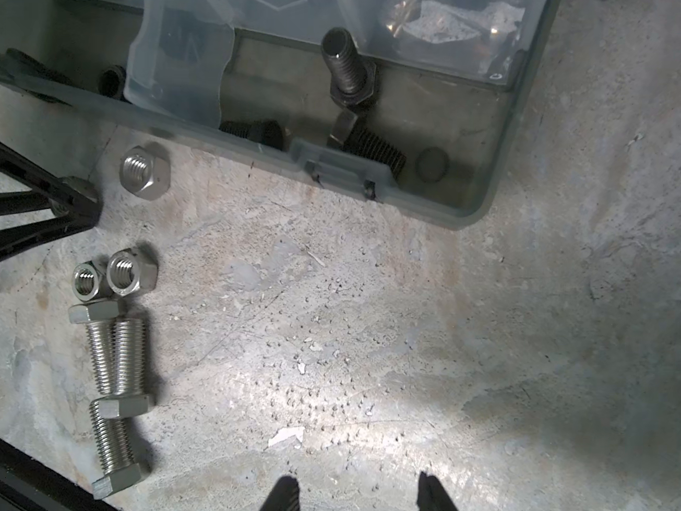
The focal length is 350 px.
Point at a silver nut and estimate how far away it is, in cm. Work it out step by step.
Position in the image: (144, 169)
Endpoints: (121, 163), (169, 186)
Size in the image = sqrt((169 - 121)**2 + (186 - 163)**2) = 53 px
True size ~ 2.8 cm
Depth = focal length * true size / size in the image = 350 * 2.8 / 53 = 18.5 cm
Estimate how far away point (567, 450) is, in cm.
15.3
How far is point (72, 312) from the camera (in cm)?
19.2
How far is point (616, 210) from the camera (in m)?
0.15
